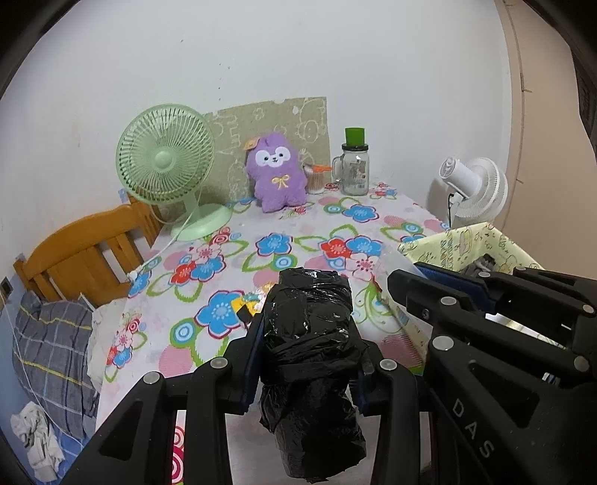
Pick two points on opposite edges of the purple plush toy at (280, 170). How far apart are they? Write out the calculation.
True size ≈ 12.3 cm
Endpoints: (254, 180), (299, 164)
Apparent size = sqrt((299 - 254)^2 + (180 - 164)^2) = 48 px
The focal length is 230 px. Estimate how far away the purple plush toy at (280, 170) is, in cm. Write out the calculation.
Depth = focal length * true size / apparent size = 230 * 12.3 / 48 = 58.9 cm
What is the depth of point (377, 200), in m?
0.58
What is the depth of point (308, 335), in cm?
9.2
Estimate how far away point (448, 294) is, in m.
0.09
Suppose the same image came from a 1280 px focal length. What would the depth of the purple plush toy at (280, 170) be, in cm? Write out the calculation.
Depth = focal length * true size / apparent size = 1280 * 12.3 / 48 = 328.0 cm
